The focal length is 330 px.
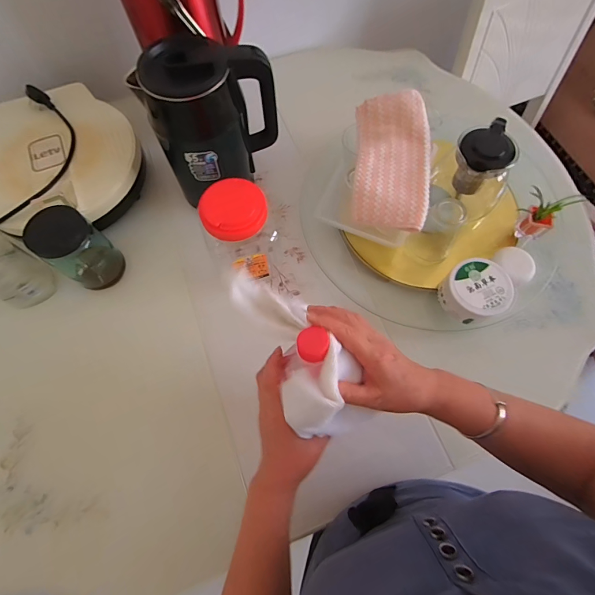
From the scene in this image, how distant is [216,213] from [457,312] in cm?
38.6

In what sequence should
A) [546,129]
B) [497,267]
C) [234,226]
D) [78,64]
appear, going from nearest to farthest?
[234,226]
[497,267]
[78,64]
[546,129]

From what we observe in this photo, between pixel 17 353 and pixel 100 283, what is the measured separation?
0.253 meters

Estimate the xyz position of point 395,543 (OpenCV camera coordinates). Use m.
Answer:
(0.074, 0.187, 0.252)

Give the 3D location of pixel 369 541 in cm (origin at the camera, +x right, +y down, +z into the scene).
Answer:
(5.9, 19.9, 27.1)

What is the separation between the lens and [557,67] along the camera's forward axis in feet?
3.388

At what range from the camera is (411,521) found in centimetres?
26.8

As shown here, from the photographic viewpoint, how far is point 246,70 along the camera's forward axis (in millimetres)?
486

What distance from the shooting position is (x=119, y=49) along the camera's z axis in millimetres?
663

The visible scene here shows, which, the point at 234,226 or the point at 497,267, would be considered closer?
the point at 234,226

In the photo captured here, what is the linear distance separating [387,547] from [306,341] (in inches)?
6.68

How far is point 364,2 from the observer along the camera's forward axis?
2.865ft

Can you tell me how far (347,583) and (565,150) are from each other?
1.534m

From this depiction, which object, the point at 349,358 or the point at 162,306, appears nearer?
the point at 349,358

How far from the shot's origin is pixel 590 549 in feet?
0.634

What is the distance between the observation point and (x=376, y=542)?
26.6 cm

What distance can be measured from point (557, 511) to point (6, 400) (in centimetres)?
82.8

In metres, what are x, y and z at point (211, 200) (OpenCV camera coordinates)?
(-0.117, -0.132, 0.453)

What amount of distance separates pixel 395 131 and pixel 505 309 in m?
0.331

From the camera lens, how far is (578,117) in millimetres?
1143

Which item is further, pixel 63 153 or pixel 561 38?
pixel 561 38

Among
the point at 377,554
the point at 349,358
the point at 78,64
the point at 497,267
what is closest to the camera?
the point at 377,554

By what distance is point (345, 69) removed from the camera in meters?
0.899
